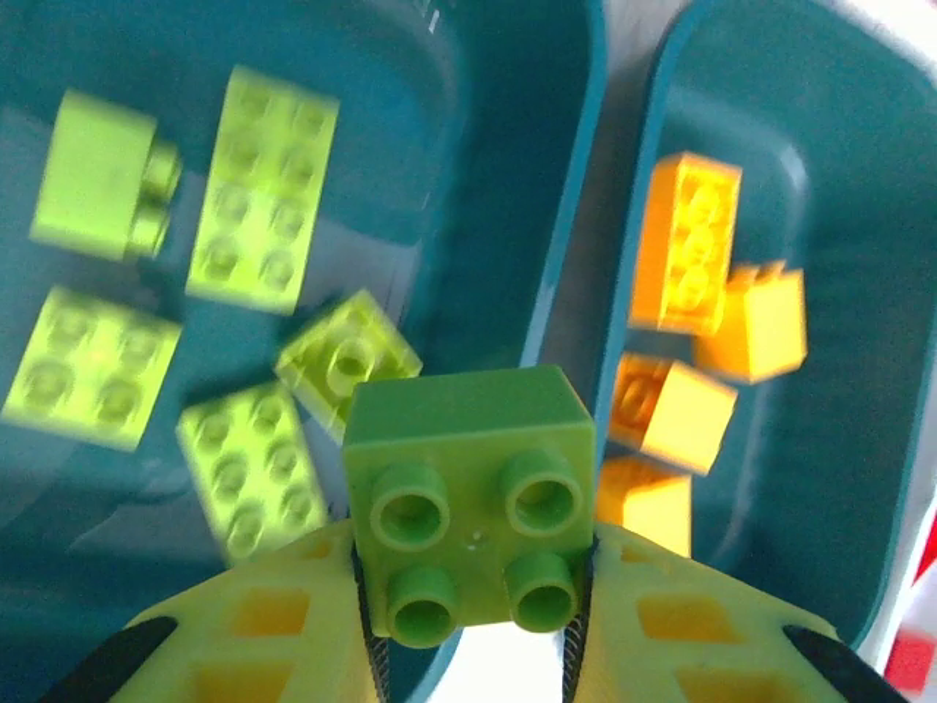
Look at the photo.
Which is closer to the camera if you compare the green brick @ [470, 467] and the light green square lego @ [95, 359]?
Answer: the green brick
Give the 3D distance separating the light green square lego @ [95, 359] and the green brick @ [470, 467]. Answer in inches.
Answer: 5.0 inches
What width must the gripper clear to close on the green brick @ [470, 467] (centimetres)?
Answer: 3.0 centimetres
